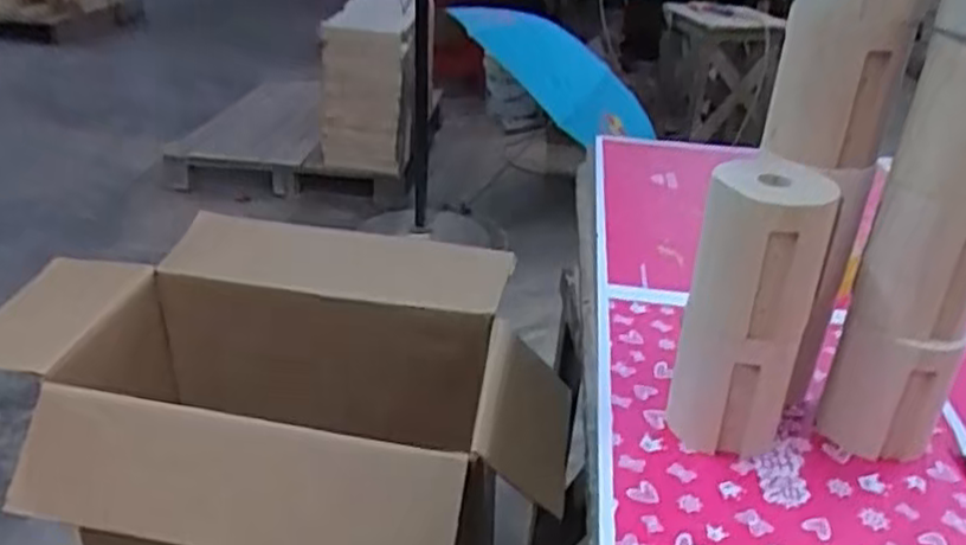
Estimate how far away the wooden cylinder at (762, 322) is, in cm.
58.9
